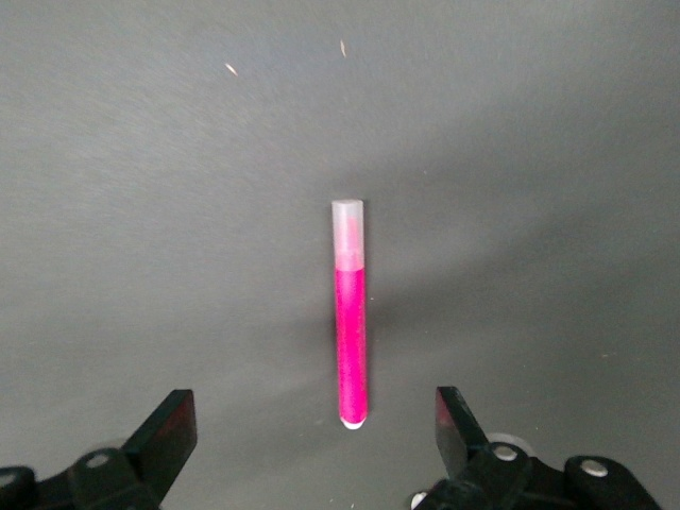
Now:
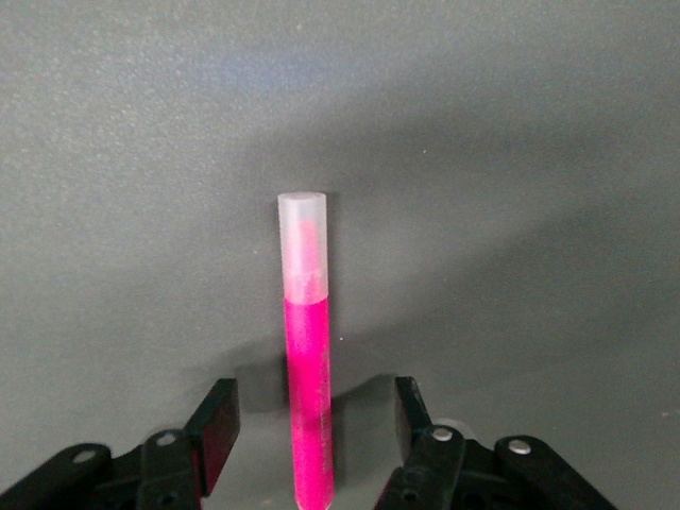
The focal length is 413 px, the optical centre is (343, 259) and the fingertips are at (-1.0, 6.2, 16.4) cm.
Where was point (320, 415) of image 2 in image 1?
[359, 349]
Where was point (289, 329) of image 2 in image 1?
[338, 289]
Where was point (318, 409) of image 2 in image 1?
[357, 345]
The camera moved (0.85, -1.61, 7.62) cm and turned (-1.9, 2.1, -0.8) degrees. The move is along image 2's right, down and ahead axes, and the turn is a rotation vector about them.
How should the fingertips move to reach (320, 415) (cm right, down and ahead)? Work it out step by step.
Same point in image 1: (359, 349)
Lens distortion: small
Without the rotation = (359, 349) rotated by (1.9, -2.1, 0.8) degrees = (343, 335)
Parallax in y = 335 - 415 = -80 px
Pixels from centre = 335 - 259 = 76 px
Depth = (focal length × move down - pixels from centre × move ahead) / parallax = (413 × (-1.61) - 76 × 7.62) / (-80) = (-664.93 - 579.12) / (-80) = -1244.05 / (-80) = 15.6 cm
Right of the camera = (x - centre x) × depth / focal length = (320 - 343) × 15.6 / 413 = -0.9 cm
Down from the camera = (y - centre y) × depth / focal length = (415 - 259) × 15.6 / 413 = 5.9 cm
Offset = (right, down, depth) - fingertips = (-0.9, 5.9, 15.6) - (-1.0, 6.2, 16.4) = (0.1, -0.3, -0.8) cm
Between the fingers? yes
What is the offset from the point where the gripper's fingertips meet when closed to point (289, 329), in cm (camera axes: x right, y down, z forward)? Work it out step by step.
Same point in image 1: (338, 289)
Lens distortion: small
Without the rotation = (338, 289) rotated by (1.9, -2.1, 0.8) degrees = (323, 275)
Parallax in y = 275 - 329 = -54 px
Pixels from centre = 275 - 259 = 16 px
Depth = (focal length × move down - pixels from centre × move ahead) / parallax = (413 × (-1.61) - 16 × 7.62) / (-54) = (-664.93 - 121.92) / (-54) = -786.85 / (-54) = 14.6 cm
Right of the camera = (x - centre x) × depth / focal length = (289 - 343) × 14.6 / 413 = -1.9 cm
Down from the camera = (y - centre y) × depth / focal length = (329 - 259) × 14.6 / 413 = 2.5 cm
Offset = (right, down, depth) - fingertips = (-1.9, 2.5, 14.6) - (-1.0, 6.2, 16.4) = (-0.9, -3.7, -1.8) cm
Between the fingers? no
